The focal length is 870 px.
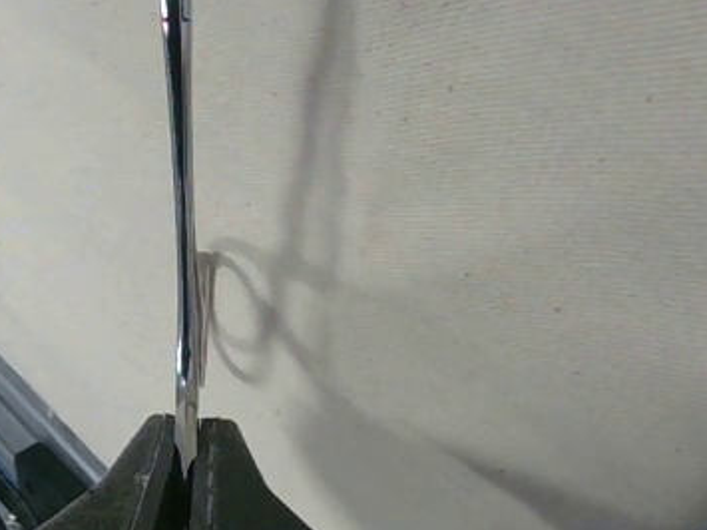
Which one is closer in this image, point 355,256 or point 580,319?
point 580,319

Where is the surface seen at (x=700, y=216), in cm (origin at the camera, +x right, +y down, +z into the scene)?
(3.7, -0.5, 10.0)

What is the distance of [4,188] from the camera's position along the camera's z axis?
22.2 cm

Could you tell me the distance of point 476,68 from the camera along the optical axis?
0.364 feet

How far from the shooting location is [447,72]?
4.50 inches

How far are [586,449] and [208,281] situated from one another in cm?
8.2

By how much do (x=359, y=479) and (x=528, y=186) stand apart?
0.246ft

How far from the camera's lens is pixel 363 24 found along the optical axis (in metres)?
0.120

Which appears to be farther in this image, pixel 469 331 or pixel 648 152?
pixel 469 331

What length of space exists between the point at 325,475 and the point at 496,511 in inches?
1.64

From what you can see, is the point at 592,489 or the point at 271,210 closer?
the point at 592,489

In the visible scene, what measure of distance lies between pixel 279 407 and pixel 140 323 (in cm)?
4.7

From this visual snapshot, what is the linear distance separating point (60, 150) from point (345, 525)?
0.343 ft

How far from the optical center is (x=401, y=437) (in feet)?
0.496

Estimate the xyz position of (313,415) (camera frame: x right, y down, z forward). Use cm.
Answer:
(-0.8, 2.9, 16.7)

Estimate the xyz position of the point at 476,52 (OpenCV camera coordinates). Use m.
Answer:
(0.014, -0.026, 0.110)

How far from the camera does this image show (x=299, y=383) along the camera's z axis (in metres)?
0.166

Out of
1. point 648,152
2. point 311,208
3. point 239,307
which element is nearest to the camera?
point 648,152

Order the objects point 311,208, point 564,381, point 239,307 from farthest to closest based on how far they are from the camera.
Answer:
point 239,307, point 311,208, point 564,381

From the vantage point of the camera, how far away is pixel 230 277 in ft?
0.547

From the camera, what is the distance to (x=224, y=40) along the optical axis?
14.0 cm

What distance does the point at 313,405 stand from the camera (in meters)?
0.165
